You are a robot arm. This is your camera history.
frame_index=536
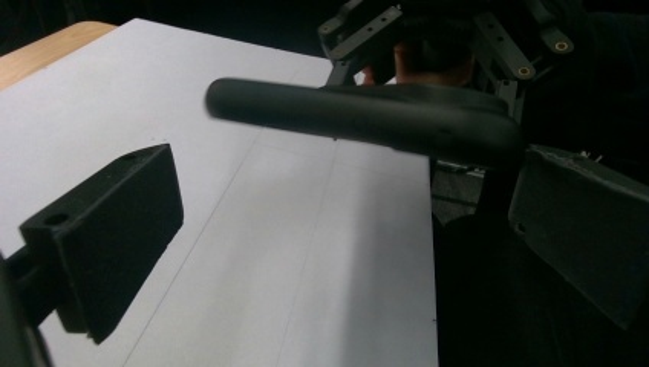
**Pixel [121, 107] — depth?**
15.3 inches

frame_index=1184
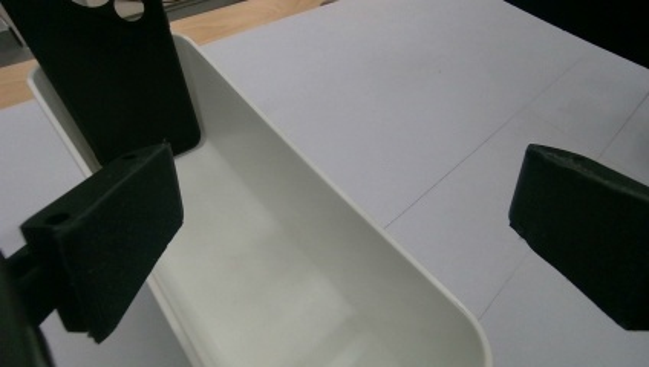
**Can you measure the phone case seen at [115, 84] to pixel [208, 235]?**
4.8 inches

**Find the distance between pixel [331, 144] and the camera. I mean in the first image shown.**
15.4 inches

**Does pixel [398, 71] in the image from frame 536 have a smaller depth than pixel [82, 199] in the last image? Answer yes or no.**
no

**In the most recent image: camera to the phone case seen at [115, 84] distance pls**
8.7 inches

